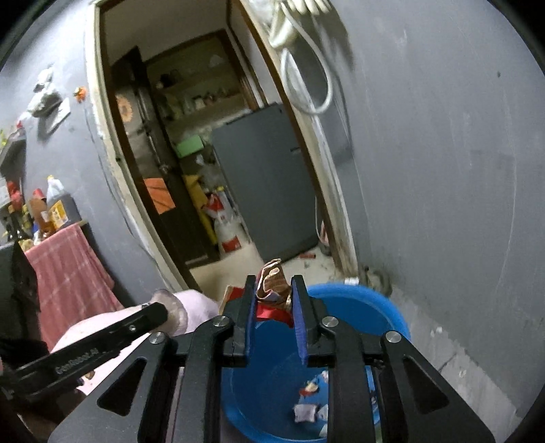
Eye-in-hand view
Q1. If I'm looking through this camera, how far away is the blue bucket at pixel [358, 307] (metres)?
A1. 0.290 m

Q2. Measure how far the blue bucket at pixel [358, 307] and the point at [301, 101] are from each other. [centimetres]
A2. 66.8 cm

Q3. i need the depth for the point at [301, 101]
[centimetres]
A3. 63.9 cm

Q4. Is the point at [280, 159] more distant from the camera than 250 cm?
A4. no

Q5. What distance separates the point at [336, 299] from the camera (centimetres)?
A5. 31.7 cm

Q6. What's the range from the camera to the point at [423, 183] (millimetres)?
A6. 422 mm

